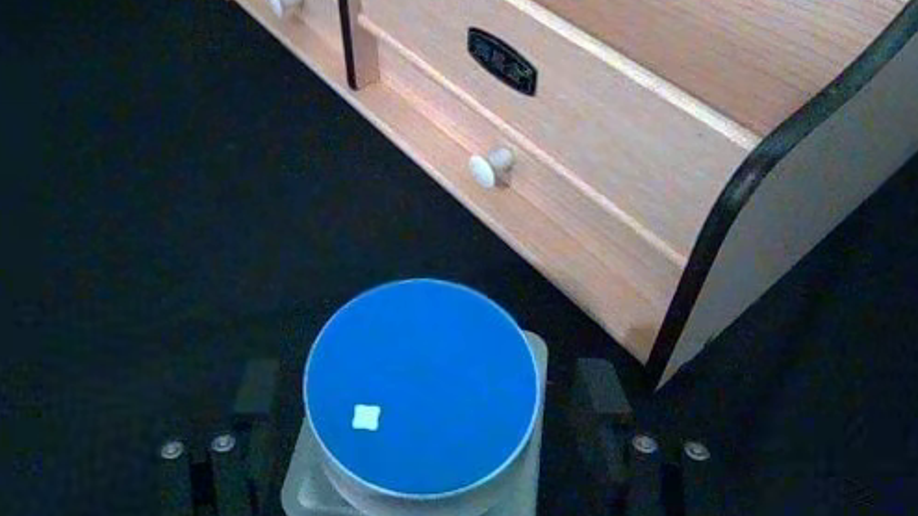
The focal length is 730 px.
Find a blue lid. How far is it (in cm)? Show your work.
Location: (421, 377)
Edges: (305, 389), (538, 389)
Apparent size = 538 − 305 = 233 px
True size ≈ 5.0 cm
Depth = focal length × true size / apparent size = 730 × 5.0 / 233 = 15.7 cm
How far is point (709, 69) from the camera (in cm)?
23.3
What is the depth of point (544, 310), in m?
0.244
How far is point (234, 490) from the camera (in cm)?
12.6
